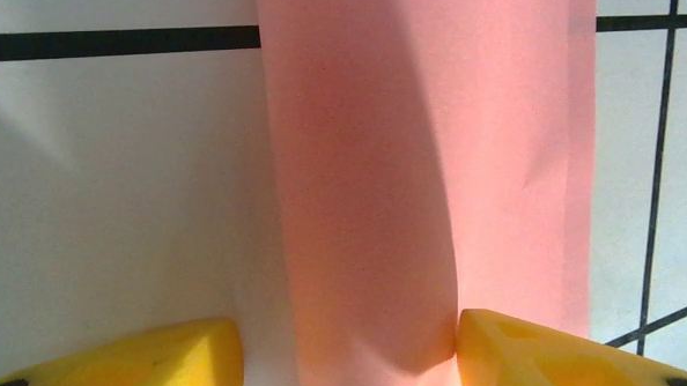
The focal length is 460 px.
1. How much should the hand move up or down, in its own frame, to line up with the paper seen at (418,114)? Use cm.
up by 3.9 cm
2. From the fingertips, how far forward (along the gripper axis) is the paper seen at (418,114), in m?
0.021 m
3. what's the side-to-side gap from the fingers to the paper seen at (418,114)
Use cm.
right by 1.6 cm
